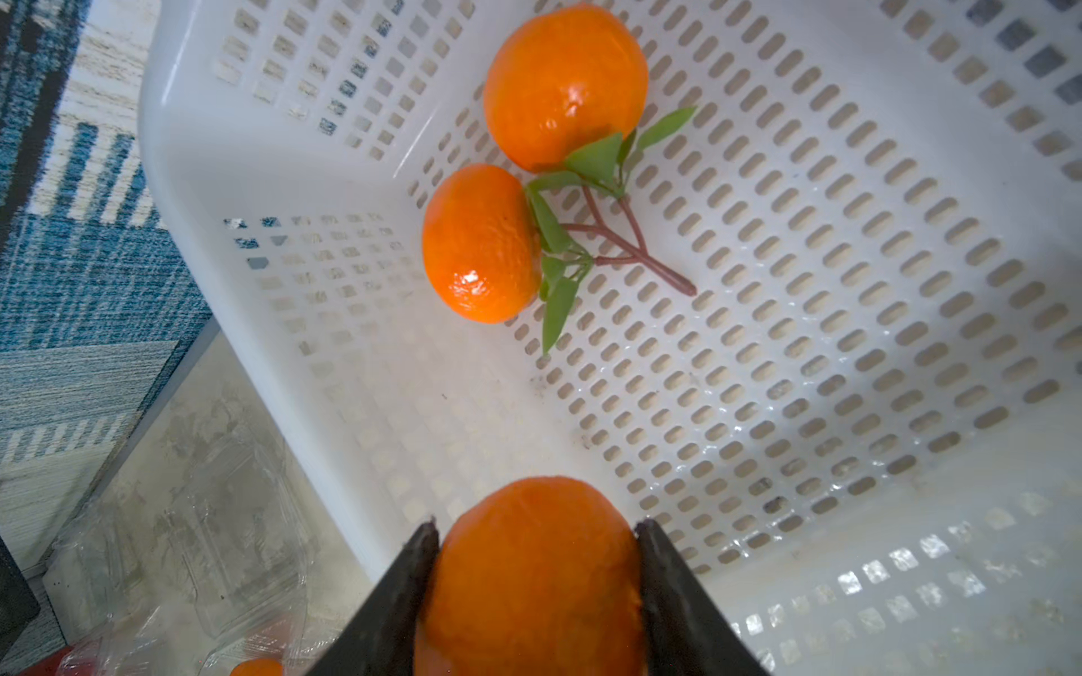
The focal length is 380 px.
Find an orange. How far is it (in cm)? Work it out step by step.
Position in the image: (568, 76)
Endpoints: (486, 121), (639, 47)
Apparent size = sqrt((639 - 486)^2 + (121 - 47)^2) = 170 px
Actual size: about 6.1 cm
Depth = focal length * actual size / apparent size = 380 * 6.1 / 170 = 13.6 cm
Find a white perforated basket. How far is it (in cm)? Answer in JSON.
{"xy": [832, 414], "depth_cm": 16.1}
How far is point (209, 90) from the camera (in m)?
0.154
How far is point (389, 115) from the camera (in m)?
0.201
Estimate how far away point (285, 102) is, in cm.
17.2
